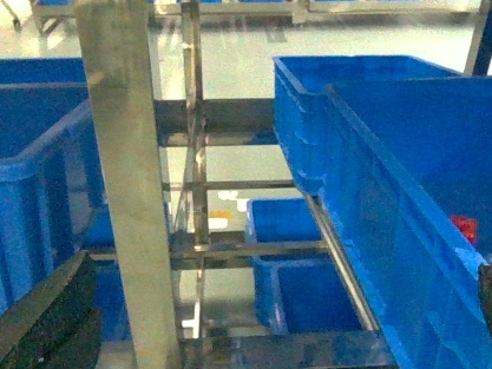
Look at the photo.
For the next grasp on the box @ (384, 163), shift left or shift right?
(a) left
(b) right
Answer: (b)
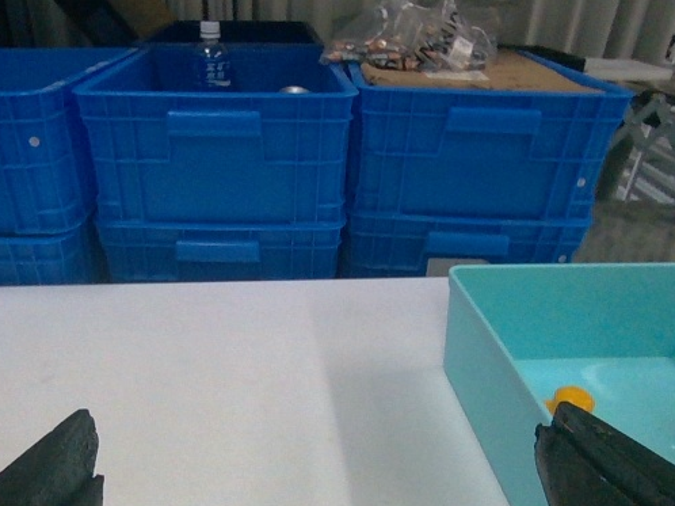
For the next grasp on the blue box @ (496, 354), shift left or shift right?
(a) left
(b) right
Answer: (b)
